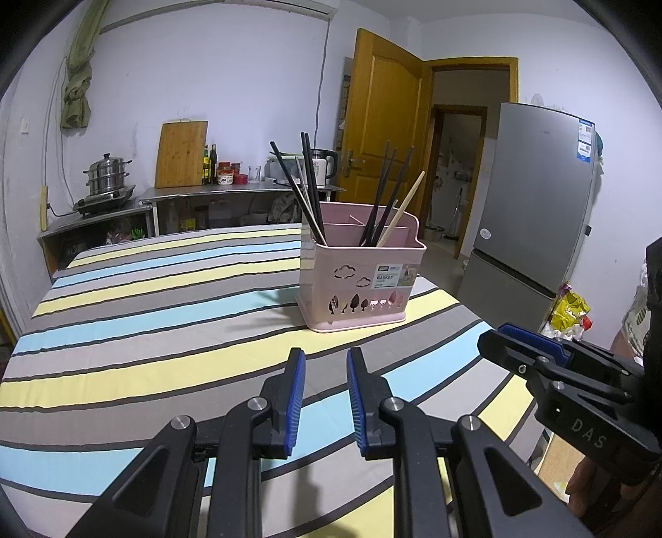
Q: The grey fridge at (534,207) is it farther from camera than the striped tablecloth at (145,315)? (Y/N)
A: Y
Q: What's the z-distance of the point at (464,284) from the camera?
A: Approximately 1168 millimetres.
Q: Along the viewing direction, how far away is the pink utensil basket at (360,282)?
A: It's roughly 298 millimetres from the lens.
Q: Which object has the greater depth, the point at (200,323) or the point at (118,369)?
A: I think the point at (200,323).
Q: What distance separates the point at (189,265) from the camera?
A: It's 435 millimetres away.
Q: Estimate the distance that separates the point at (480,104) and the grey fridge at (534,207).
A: roughly 2408 millimetres
